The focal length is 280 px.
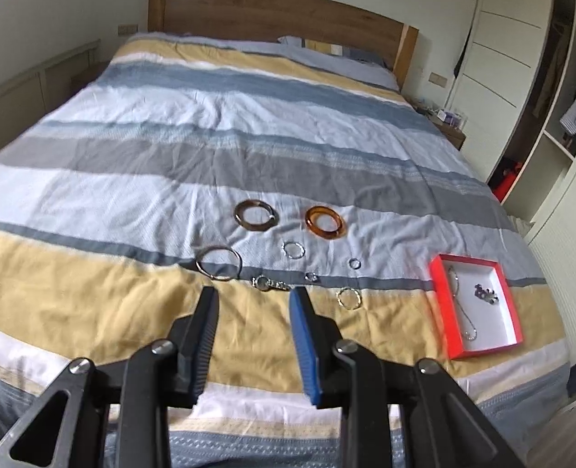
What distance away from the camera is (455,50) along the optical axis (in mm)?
1543

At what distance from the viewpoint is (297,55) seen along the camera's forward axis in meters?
1.363

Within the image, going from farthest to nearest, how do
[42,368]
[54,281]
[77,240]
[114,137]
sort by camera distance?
[114,137] → [77,240] → [54,281] → [42,368]

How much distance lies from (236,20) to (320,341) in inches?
76.40

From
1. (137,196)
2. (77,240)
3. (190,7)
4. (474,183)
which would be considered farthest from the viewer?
(190,7)

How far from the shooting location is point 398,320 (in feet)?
1.376

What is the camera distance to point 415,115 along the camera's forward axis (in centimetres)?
121.8

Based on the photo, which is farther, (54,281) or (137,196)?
(137,196)

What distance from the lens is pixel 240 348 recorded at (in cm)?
33.1

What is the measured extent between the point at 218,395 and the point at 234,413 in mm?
32

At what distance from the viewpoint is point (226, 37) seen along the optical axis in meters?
1.468

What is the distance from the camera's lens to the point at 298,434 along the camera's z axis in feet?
0.858

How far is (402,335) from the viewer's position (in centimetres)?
39.9

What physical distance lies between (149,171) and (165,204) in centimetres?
11.9

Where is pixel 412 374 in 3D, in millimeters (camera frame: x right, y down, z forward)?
(41, 45, 75)

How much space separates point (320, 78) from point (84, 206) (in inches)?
49.96

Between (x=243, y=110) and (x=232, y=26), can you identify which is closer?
(x=243, y=110)

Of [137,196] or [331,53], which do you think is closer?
[137,196]

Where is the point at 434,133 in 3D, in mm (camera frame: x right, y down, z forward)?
(690, -448, 1105)

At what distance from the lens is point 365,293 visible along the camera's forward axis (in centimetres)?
44.4

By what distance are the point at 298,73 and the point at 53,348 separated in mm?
1458

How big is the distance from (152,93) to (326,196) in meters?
0.748

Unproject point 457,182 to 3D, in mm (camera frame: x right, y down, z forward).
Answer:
(574, -163, 804)
